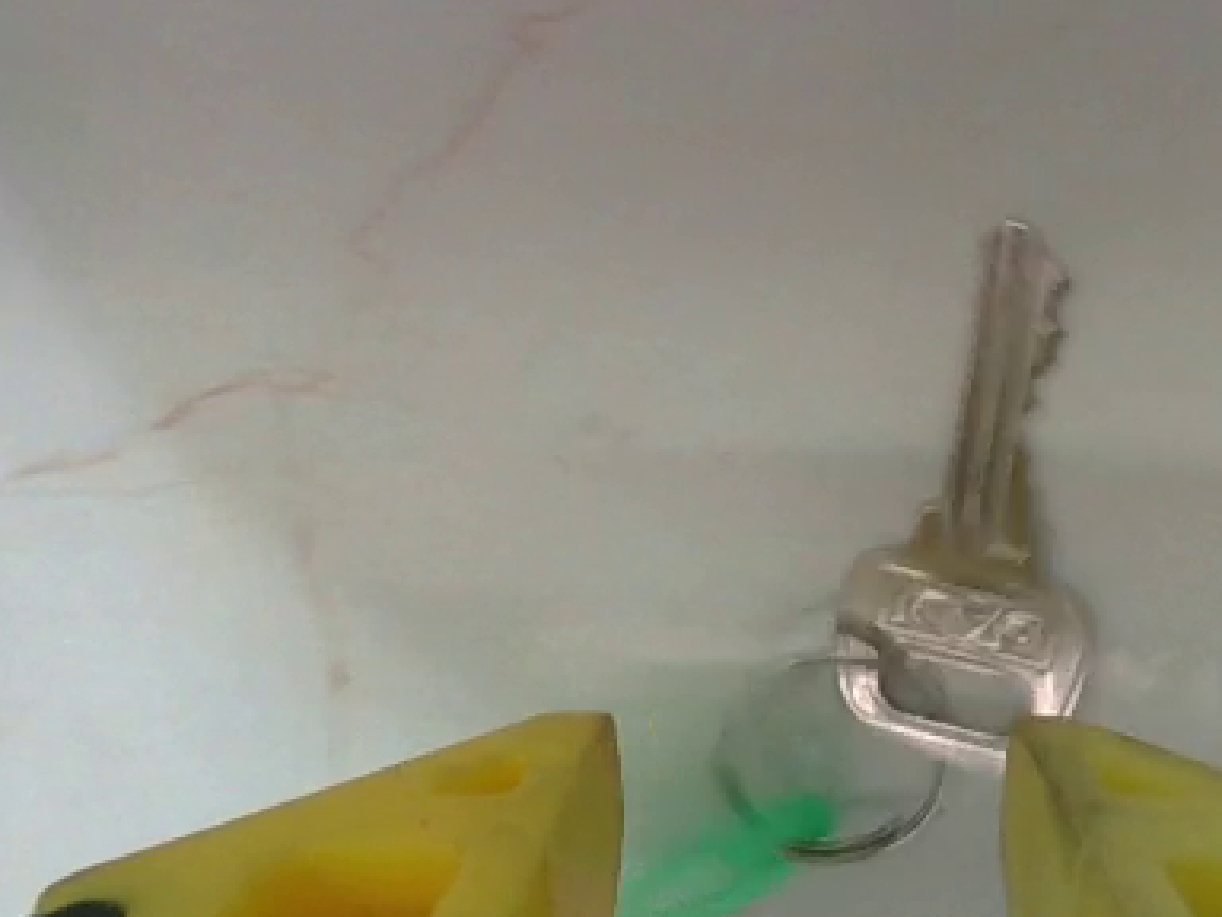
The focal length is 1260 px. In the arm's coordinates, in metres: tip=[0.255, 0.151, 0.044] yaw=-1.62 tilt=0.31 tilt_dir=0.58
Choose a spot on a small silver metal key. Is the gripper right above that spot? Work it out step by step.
Small silver metal key: pixel (978, 520)
Where the gripper would land: (874, 594)
Gap right in the picture: about 0.011 m
Gap up in the picture: about 0.010 m
Picture right, in the arm's axes = (cos(yaw), sin(yaw)) = (cos(-1.62), sin(-1.62)) = (-0.049, -0.999)
Picture up, in the arm's axes = (-sin(yaw), cos(yaw)) = (0.999, -0.049)
Move = gap right * picture right + gap up * picture up = 0.011 * (-0.049, -0.999) + 0.010 * (0.999, -0.049) = (0.009, -0.011) m
Goal = tip + move = (0.255, 0.151) + (0.009, -0.011) = (0.264, 0.140) m
Distance to move = sqrt(0.009^2 + (-0.011)^2) = 0.014 m
Lined up (within 0.02 m)? 0.014 < 0.02, so yes
